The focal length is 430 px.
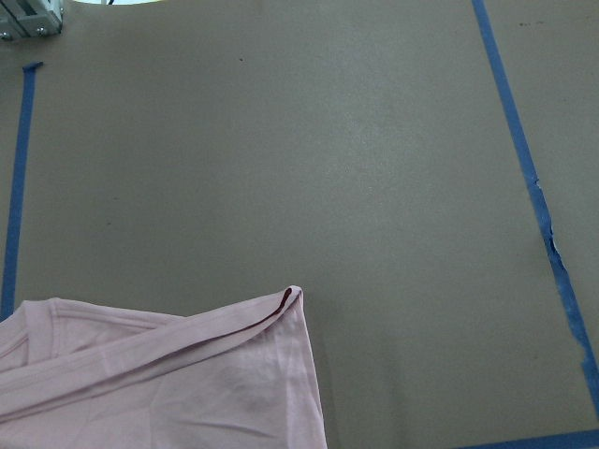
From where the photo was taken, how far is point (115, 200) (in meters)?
0.337

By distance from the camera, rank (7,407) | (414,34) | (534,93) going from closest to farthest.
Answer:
1. (7,407)
2. (534,93)
3. (414,34)

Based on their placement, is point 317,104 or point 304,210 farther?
point 317,104

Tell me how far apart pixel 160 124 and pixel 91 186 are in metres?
0.074

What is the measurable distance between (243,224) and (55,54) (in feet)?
0.786

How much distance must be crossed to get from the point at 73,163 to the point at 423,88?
0.293 m

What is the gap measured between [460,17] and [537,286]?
242 millimetres

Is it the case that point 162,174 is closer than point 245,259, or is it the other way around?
point 245,259

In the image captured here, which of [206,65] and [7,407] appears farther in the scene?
[206,65]

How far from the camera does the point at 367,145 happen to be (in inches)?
13.59

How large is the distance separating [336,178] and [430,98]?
10.6 centimetres

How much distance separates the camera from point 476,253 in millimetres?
313

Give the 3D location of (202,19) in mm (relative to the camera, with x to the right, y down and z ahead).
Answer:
(-89, -186, 393)

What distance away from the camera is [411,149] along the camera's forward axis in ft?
1.123

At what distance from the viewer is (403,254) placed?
1.032 feet

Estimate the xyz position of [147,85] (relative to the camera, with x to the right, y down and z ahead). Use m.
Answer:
(-0.132, -0.118, 0.372)

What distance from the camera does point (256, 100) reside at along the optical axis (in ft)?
1.191

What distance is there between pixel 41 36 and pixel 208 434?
37.1 centimetres

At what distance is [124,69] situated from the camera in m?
0.378

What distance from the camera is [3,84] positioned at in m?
0.377

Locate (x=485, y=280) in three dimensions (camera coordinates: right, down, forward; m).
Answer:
(0.131, 0.040, 0.306)

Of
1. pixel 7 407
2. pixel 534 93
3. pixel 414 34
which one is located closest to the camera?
pixel 7 407

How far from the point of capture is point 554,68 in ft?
1.185
